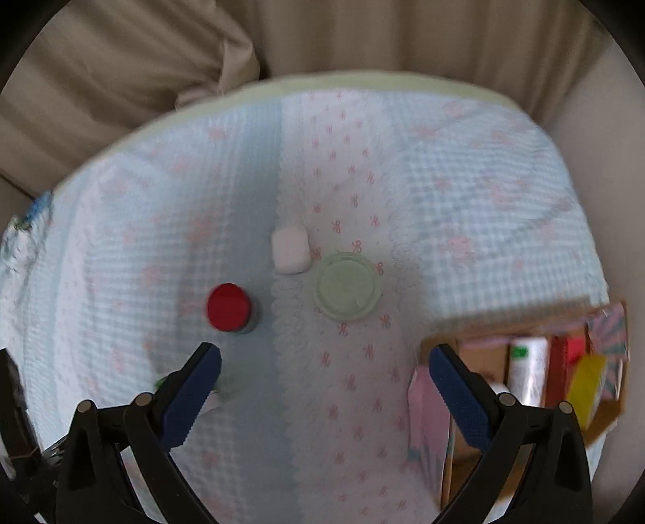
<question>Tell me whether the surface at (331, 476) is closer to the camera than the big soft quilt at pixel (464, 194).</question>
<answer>yep</answer>
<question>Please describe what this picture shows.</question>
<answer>A black two-jaw gripper is positioned above a patterned fabric surface on which several small items and an open box of assorted objects rest.</answer>
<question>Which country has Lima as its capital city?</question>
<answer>Peru</answer>
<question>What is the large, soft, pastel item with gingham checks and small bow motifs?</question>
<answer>A quilt or similar bedding</answer>
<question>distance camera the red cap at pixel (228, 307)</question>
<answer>Somewhere near 9.8 in.</answer>
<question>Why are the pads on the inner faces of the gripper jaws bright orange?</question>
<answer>They are not orange; they are dark blue.</answer>
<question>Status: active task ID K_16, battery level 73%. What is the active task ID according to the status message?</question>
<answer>K_16</answer>
